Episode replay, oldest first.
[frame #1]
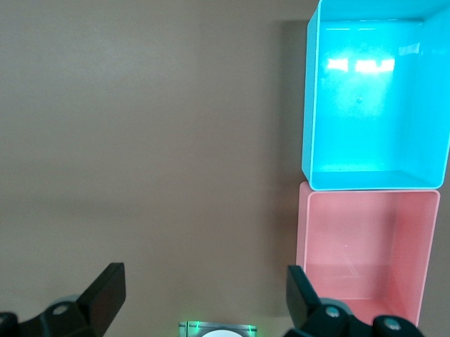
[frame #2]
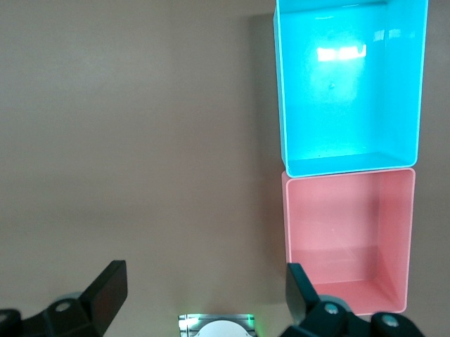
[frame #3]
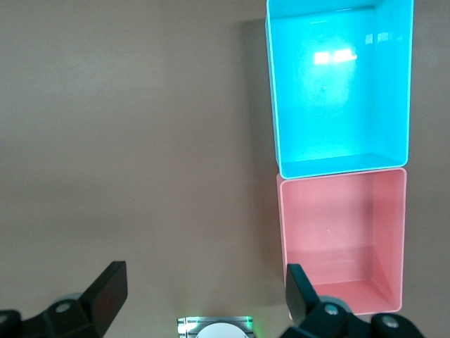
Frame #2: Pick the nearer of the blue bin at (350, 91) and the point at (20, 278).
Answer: the blue bin at (350, 91)
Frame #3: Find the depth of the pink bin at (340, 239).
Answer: 25.4 inches
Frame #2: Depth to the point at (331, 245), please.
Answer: 25.3 inches
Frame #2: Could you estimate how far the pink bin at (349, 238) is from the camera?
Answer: 25.1 inches
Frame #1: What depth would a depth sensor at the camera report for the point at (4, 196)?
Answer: 24.3 inches
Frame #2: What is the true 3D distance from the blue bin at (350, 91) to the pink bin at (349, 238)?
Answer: 13.2 inches
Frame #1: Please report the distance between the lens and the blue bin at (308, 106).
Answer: 20.2 inches
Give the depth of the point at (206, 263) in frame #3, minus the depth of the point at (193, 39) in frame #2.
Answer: 4.8 inches
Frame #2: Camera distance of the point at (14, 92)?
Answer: 22.6 inches
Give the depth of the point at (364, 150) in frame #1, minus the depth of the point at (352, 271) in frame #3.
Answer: -3.5 inches
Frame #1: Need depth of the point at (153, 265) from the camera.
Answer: 25.5 inches
